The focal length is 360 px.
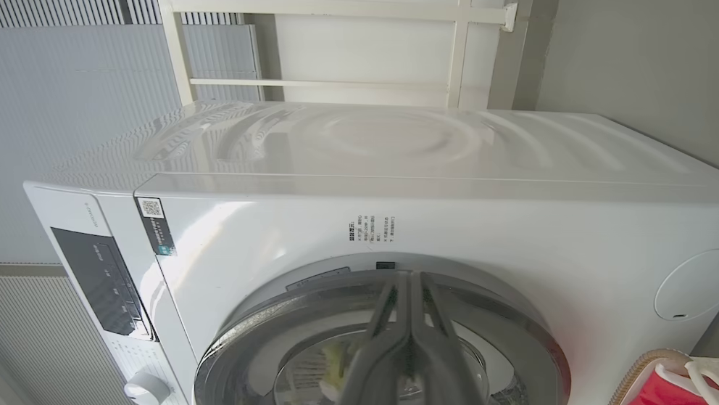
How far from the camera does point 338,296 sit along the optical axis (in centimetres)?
32.8

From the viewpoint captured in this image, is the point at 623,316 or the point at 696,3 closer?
the point at 623,316

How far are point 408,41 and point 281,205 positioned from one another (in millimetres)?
827

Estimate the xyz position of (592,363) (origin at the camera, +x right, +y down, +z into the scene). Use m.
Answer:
(0.300, 0.207, 0.405)

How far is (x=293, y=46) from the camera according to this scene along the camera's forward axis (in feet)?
3.440

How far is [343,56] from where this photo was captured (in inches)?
41.04

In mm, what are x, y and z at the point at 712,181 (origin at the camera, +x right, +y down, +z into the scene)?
(401, -26, 349)

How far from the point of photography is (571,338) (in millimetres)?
389

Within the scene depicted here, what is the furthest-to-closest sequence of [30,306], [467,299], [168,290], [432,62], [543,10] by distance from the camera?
[30,306]
[432,62]
[543,10]
[168,290]
[467,299]

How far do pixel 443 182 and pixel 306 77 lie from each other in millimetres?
834

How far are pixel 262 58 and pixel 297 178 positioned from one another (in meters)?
0.830

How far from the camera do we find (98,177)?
39.3 cm

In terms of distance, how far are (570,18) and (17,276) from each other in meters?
2.062

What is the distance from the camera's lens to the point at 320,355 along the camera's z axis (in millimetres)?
417

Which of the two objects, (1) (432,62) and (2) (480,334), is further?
(1) (432,62)

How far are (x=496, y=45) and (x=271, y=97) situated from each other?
670 mm

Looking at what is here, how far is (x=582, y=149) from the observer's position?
1.452ft

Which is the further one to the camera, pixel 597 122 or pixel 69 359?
pixel 69 359

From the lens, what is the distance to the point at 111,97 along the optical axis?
1137 millimetres

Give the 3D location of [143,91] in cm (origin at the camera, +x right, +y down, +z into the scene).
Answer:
(-62.5, -32.3, 112.1)

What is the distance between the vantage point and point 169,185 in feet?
1.207

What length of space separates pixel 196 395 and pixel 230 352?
75 mm

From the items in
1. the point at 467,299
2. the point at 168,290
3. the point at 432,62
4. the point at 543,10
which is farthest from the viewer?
the point at 432,62
